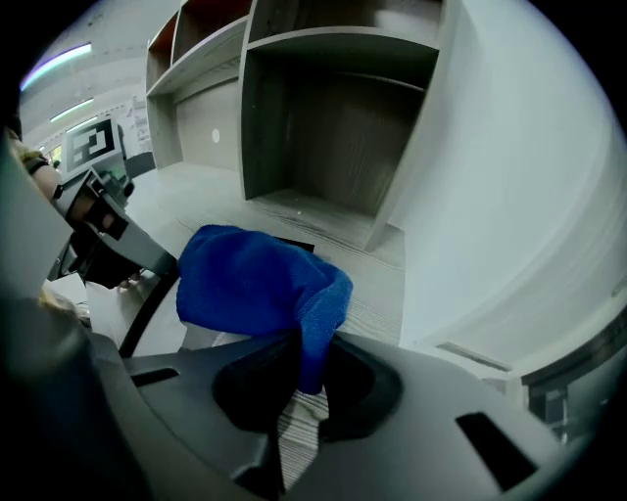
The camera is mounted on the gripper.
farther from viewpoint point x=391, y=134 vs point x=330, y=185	point x=330, y=185
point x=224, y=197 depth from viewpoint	0.279 meters
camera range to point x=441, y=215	0.255 meters
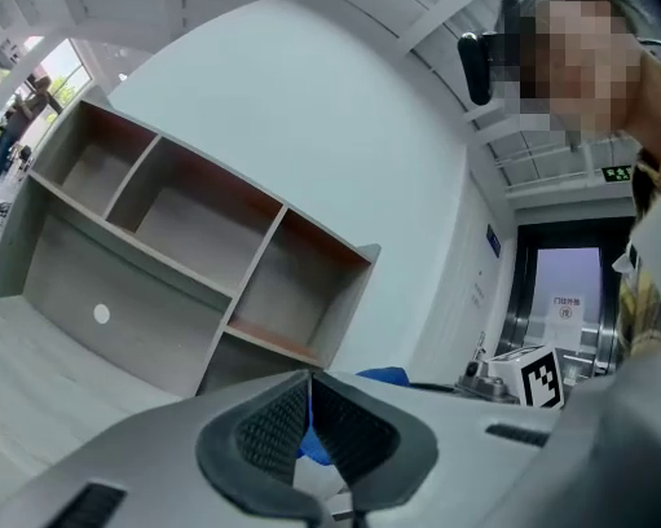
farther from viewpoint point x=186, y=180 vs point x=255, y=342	point x=186, y=180
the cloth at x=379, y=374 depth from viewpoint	0.174 meters
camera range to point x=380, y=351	0.690 meters
